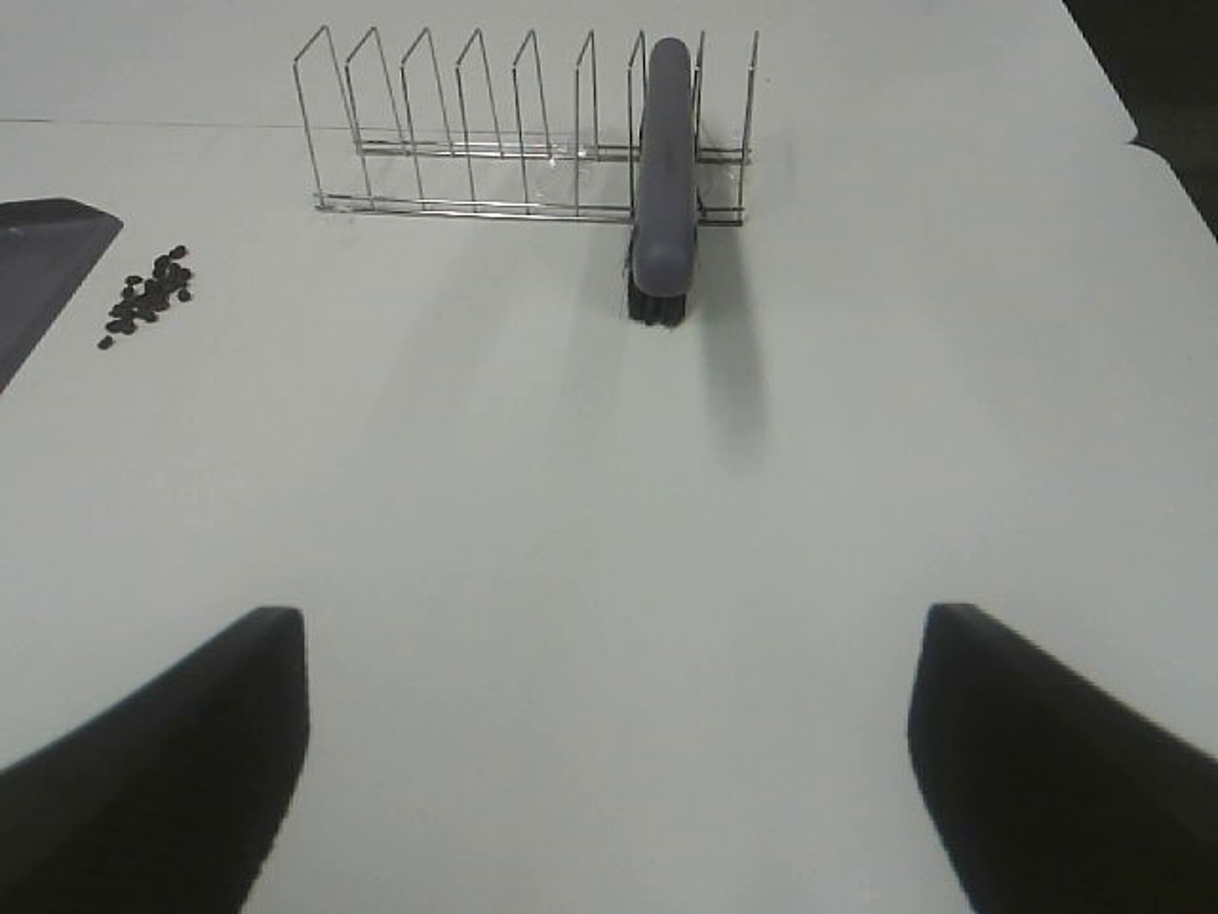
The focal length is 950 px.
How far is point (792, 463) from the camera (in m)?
0.486
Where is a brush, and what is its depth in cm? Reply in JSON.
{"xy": [665, 172], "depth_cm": 50.3}
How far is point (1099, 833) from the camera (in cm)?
8.2
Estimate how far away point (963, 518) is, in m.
0.458
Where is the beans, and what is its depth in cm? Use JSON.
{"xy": [151, 294], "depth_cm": 59.7}
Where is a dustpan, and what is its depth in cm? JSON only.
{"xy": [39, 265], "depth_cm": 62.2}
